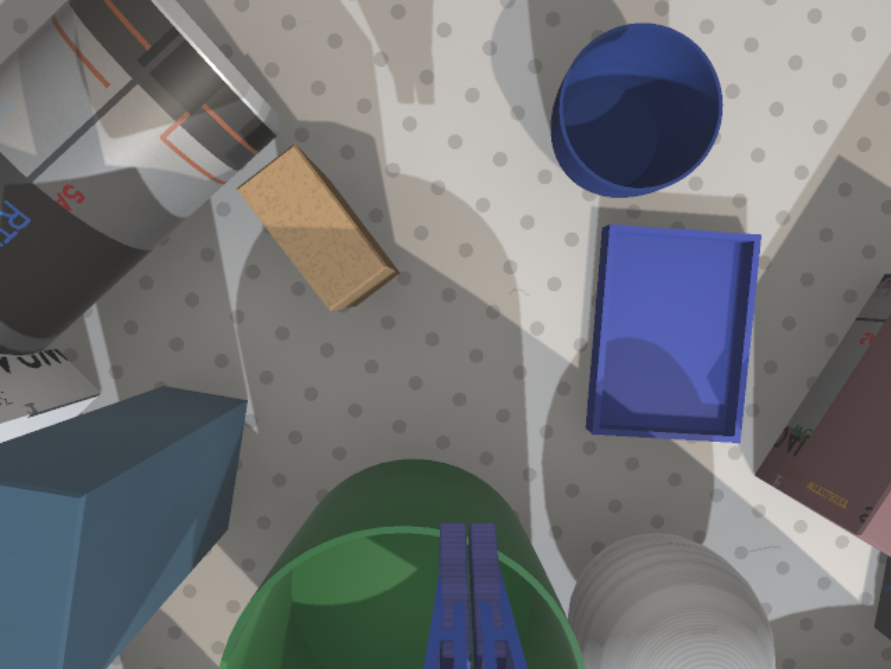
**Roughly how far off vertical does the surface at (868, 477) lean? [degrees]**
0

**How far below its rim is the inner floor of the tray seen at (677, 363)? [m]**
0.008

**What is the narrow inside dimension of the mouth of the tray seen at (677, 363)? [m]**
0.053

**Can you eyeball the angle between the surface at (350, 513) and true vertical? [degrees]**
2

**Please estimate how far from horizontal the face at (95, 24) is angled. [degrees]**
14

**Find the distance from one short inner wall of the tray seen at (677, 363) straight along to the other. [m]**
0.075

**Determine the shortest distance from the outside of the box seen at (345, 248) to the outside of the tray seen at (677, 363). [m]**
0.078

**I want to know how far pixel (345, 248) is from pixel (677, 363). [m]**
0.141

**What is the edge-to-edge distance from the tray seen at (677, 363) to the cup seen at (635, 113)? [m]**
0.010

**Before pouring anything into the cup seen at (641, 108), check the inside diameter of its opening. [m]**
0.051

